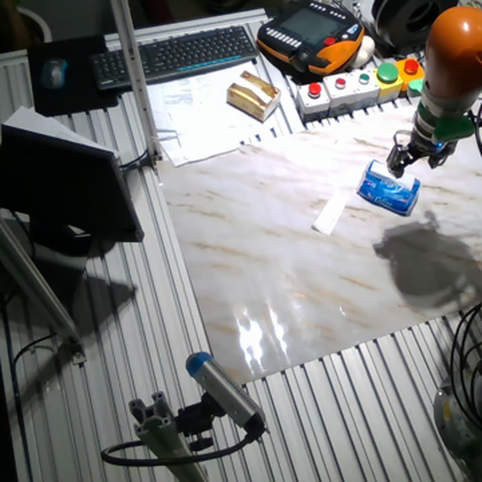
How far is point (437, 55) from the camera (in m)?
0.99
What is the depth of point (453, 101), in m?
1.06
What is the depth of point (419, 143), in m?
1.21
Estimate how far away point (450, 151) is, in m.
1.30
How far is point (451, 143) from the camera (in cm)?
127.0
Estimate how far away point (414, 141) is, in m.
1.22
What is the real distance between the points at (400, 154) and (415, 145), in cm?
3.5
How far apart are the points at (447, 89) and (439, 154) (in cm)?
26.7
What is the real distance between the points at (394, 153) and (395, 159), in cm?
1.4
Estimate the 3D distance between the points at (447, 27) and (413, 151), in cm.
32.6
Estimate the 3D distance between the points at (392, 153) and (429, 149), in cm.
7.9
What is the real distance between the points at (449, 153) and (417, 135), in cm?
13.0
